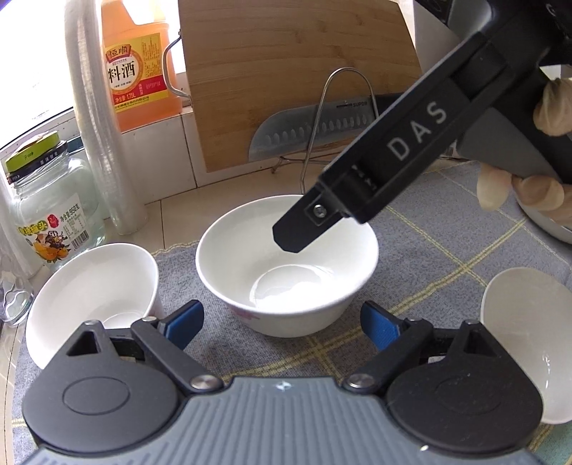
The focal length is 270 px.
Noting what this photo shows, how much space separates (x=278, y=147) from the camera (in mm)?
271

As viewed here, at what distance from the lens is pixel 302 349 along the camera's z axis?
15.7cm

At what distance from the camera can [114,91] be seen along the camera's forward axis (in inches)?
9.53

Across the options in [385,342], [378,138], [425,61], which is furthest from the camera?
[425,61]

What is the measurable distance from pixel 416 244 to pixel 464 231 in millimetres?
70

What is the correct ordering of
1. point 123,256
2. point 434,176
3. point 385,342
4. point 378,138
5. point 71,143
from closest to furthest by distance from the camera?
1. point 378,138
2. point 385,342
3. point 123,256
4. point 71,143
5. point 434,176

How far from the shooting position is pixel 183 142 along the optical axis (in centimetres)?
31.5

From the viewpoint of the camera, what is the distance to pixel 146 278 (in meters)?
0.162

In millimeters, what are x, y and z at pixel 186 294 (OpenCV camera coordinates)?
(-77, 43, 197)

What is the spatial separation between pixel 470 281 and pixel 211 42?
0.346 meters

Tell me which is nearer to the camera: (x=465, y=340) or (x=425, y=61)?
(x=465, y=340)

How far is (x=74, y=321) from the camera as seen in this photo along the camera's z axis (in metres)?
0.148

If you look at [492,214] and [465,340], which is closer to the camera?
[465,340]

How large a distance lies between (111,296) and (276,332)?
13.5 centimetres

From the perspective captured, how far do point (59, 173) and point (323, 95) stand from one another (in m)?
0.292

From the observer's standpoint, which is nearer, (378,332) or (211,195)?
(378,332)

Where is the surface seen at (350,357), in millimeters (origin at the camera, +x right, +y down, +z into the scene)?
(41, 73, 149)

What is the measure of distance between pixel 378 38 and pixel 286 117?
212 millimetres

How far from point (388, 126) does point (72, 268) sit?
21.8 centimetres

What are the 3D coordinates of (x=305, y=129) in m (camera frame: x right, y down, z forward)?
(0.025, -0.121, 0.274)

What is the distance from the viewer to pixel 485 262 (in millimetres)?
198

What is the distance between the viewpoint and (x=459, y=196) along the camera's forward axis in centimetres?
29.2

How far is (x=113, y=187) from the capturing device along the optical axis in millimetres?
249
